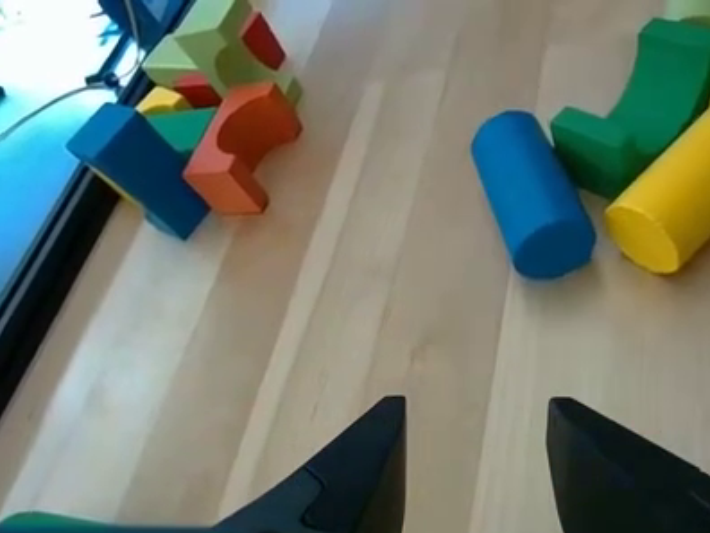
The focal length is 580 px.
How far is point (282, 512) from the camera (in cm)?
6.4
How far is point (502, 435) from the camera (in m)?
0.186
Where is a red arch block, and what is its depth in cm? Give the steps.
Location: (255, 124)
Endpoints: (214, 208), (279, 91)
Apparent span = √((279 − 214)² + (208 − 91)²) = 134 px
Actual span ≈ 6.7 cm
Depth = focal length × actual span ÷ apparent span = 580 × 6.7 ÷ 134 = 29.0 cm
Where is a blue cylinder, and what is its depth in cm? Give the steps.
Location: (535, 200)
Endpoints: (493, 213), (567, 177)
Apparent span = √((567 − 493)² + (213 − 177)²) = 82 px
Actual span ≈ 2.8 cm
Depth = focal length × actual span ÷ apparent span = 580 × 2.8 ÷ 82 = 19.8 cm
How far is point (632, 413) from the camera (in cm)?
17.6
